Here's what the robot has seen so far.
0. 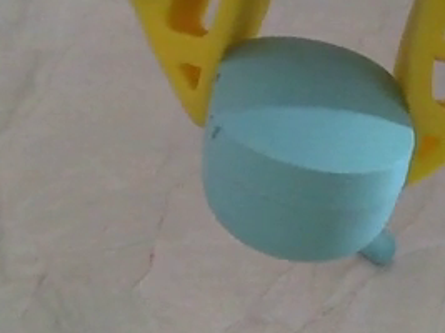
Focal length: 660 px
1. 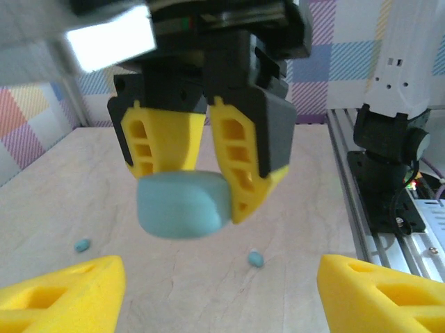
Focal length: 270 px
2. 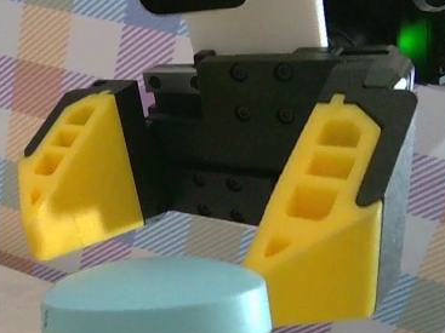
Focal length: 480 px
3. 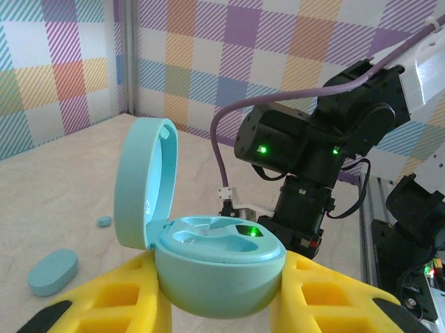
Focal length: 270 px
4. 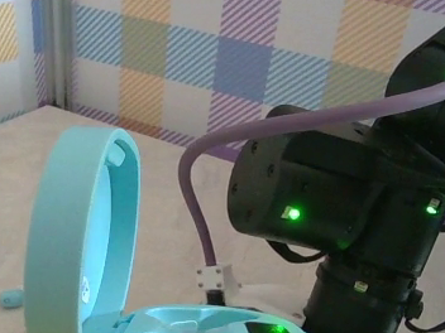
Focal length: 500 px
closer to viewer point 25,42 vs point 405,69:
point 405,69
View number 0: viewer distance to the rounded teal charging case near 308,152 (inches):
4
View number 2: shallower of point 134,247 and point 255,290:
point 255,290
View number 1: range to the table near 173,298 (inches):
13
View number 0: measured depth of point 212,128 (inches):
5
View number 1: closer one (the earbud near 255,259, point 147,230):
point 147,230
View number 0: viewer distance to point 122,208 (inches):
14
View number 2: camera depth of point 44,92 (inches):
31
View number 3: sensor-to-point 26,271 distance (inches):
14
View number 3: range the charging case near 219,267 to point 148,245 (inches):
1
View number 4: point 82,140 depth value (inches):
3
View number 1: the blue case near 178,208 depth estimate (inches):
4
